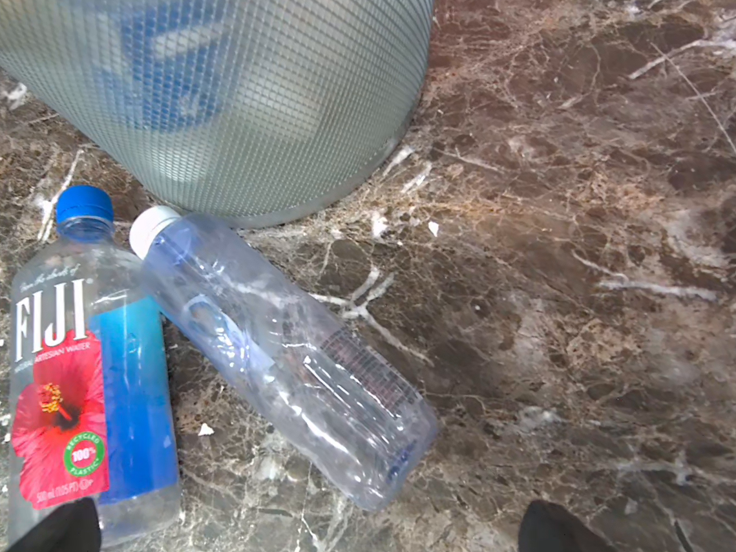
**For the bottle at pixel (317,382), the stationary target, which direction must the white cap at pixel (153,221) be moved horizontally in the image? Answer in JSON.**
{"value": "right"}

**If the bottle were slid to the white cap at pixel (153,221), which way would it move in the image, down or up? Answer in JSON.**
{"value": "up"}

